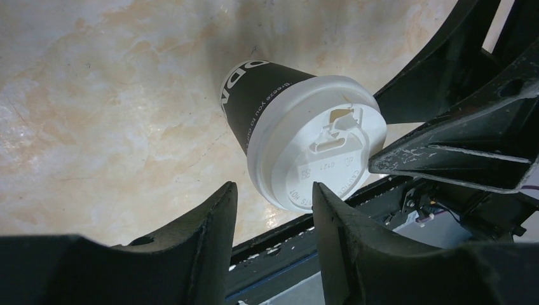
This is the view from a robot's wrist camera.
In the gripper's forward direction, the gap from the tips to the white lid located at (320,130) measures 2.0 cm.
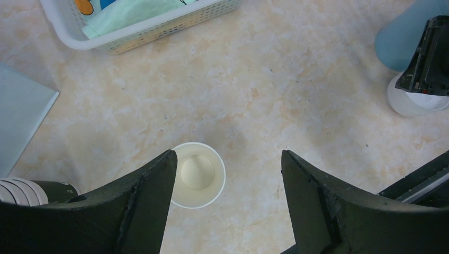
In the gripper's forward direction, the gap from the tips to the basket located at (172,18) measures 27.5 cm.
